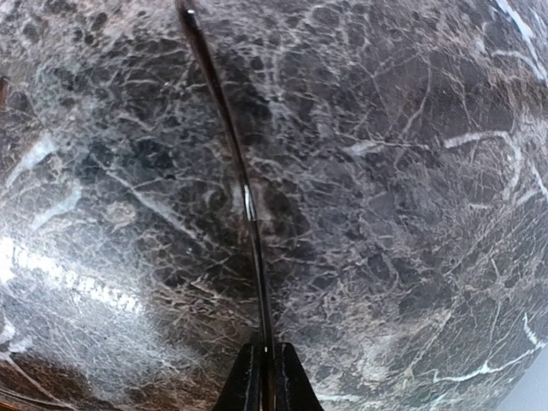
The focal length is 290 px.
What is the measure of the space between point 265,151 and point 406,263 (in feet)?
0.216

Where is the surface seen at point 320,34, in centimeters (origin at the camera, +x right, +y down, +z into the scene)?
(1.5, -4.8, 7.2)

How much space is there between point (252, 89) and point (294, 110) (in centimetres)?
1.3

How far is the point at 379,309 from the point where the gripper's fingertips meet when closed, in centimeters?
4.6

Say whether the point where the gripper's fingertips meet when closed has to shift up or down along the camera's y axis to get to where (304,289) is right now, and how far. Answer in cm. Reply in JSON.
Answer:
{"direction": "up", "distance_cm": 2.5}

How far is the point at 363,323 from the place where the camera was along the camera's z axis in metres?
0.102

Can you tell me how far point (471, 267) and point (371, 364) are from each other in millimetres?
62

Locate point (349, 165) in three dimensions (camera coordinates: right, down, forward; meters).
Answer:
(0.025, -0.012, 0.084)

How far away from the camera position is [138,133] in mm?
71

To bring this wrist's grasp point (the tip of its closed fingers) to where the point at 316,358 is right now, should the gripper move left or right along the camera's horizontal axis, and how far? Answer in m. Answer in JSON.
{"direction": "right", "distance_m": 0.019}

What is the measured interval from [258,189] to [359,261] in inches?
1.67

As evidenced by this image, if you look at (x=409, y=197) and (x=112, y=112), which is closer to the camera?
(x=112, y=112)

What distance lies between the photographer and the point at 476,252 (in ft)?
0.347

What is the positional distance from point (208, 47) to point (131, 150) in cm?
3.4

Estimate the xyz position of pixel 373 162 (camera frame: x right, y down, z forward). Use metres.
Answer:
(0.033, -0.013, 0.085)

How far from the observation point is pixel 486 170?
95 mm

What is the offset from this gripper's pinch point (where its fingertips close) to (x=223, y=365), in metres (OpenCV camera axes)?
(-0.016, 0.006, 0.002)

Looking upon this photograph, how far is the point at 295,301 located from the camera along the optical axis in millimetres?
93

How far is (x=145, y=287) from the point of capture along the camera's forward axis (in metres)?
0.083

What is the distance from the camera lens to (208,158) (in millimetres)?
76

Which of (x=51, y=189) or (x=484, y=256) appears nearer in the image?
(x=51, y=189)

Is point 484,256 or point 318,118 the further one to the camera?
point 484,256

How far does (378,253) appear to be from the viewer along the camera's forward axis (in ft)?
0.310

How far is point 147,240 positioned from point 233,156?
0.112ft

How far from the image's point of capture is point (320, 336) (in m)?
0.100
